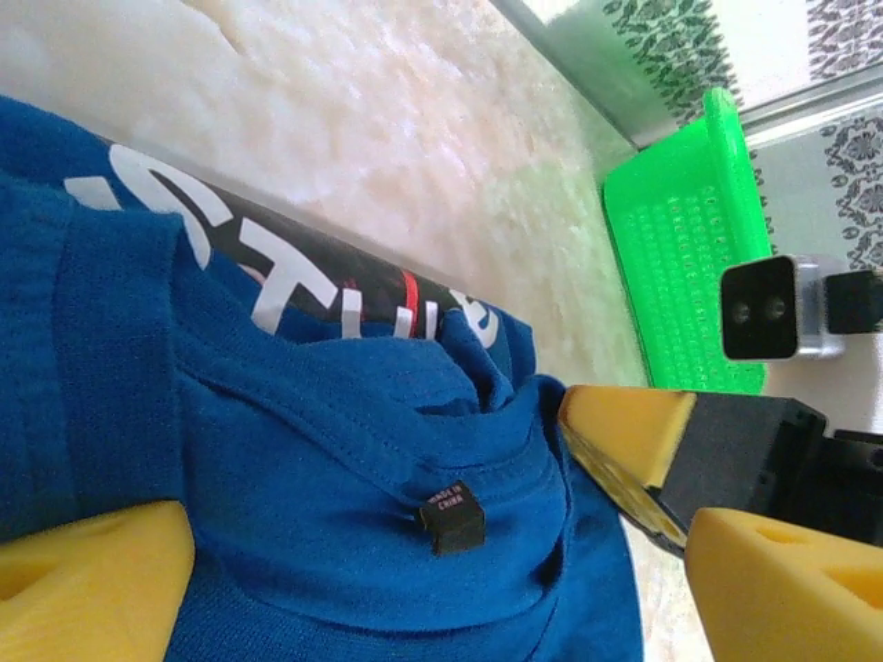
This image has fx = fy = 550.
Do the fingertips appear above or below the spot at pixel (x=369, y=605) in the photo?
above
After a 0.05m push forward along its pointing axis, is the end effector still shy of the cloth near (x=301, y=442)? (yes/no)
no
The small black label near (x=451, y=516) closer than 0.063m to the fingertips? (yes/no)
yes
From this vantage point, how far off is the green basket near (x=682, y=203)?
~0.393m
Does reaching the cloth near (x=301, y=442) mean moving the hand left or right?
left
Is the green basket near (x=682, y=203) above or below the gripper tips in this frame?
above
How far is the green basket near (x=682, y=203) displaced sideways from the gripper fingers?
0.178m right
